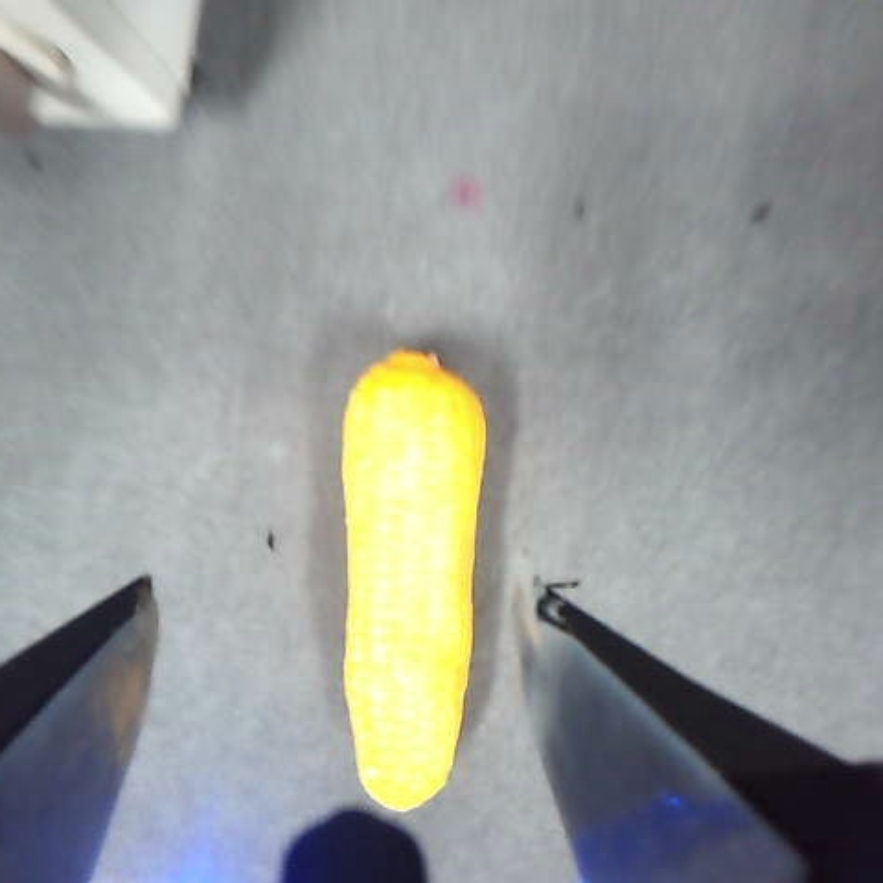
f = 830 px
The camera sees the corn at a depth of 24.0 cm.
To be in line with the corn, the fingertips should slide 2.1 cm to the right.
